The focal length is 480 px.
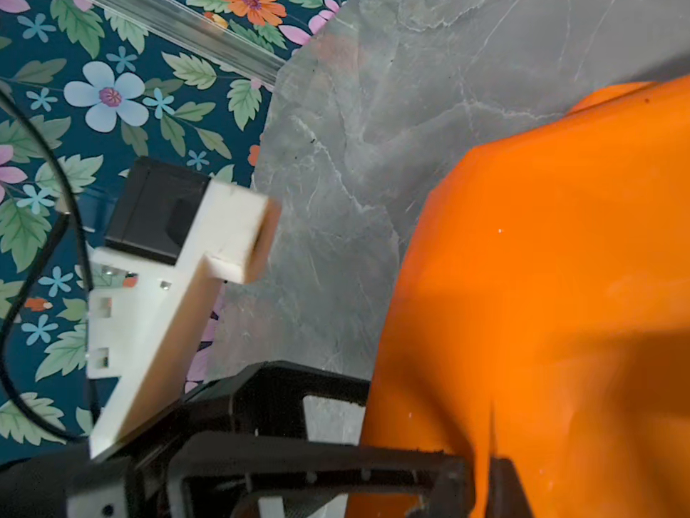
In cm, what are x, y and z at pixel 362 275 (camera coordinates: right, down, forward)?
(1.7, 1.1, 38.4)

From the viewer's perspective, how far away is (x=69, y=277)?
0.692 meters

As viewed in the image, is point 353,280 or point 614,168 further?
point 353,280

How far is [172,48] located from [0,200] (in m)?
0.280

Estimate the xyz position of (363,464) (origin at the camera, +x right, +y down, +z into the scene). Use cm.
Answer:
(0.7, 5.4, 14.5)

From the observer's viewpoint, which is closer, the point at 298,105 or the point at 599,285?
the point at 599,285

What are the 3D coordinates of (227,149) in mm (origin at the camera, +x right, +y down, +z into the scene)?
(-170, -162, 794)

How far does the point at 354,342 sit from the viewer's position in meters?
0.371

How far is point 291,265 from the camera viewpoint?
0.513 meters

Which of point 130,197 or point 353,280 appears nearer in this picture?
point 130,197

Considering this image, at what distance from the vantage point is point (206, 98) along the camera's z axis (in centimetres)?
78.5

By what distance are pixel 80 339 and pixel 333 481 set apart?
2.055 ft

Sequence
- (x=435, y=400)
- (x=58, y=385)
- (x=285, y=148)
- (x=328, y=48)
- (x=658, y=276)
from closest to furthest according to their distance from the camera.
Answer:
(x=658, y=276) → (x=435, y=400) → (x=328, y=48) → (x=285, y=148) → (x=58, y=385)

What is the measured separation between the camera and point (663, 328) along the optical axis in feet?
0.309

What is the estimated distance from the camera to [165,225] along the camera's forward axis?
18.4 centimetres

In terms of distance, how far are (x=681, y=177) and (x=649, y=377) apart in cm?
4.3

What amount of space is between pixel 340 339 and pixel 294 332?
0.087 m

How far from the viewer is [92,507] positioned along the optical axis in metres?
0.147

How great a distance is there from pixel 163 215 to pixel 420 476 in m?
0.117

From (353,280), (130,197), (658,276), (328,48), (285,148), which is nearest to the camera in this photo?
(658,276)

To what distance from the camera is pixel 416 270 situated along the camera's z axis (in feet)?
0.610

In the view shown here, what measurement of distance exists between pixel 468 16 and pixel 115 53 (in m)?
0.569

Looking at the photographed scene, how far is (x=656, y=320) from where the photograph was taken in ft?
0.313
